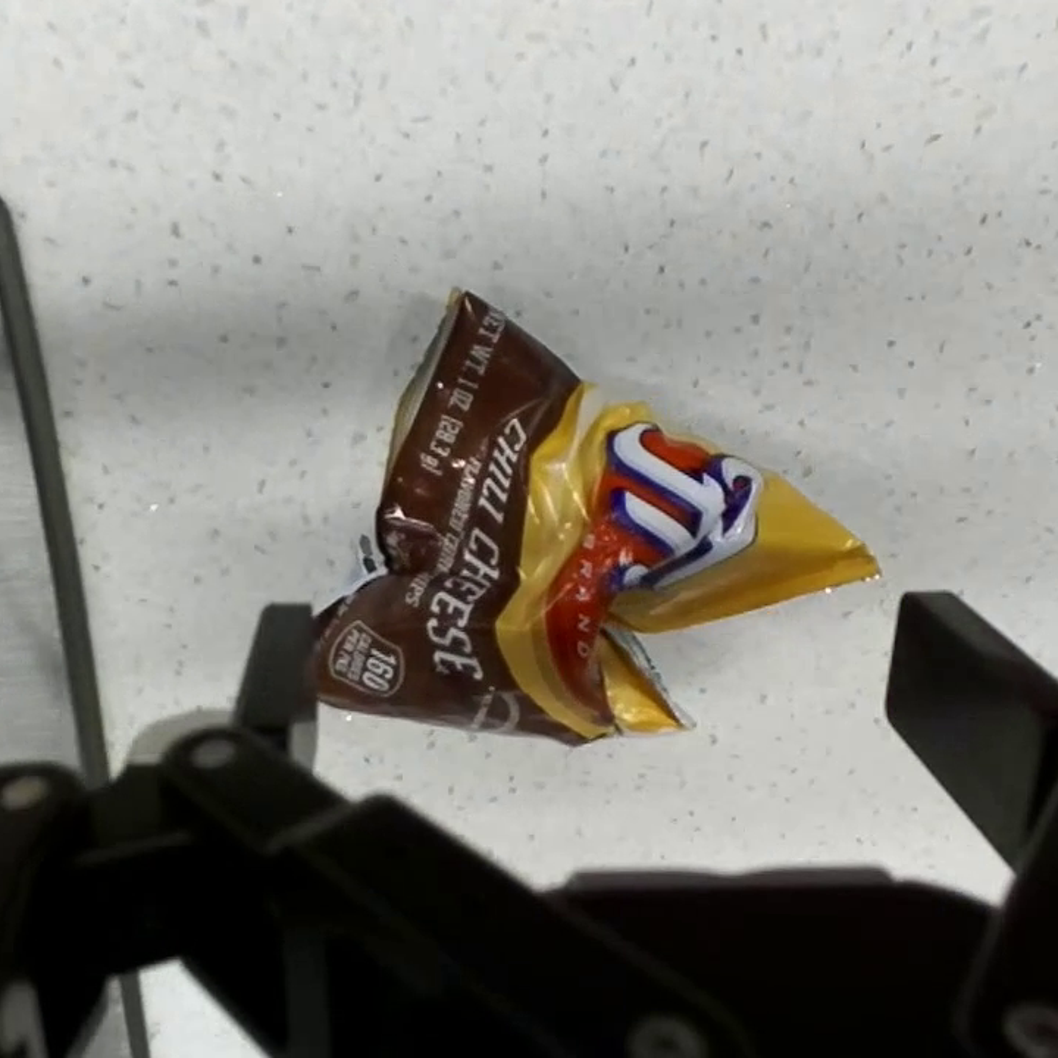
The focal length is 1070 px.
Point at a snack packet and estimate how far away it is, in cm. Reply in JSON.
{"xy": [584, 531], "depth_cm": 24.4}
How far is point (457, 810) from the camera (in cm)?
33.4
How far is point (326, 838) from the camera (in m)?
0.09
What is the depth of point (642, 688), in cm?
27.0
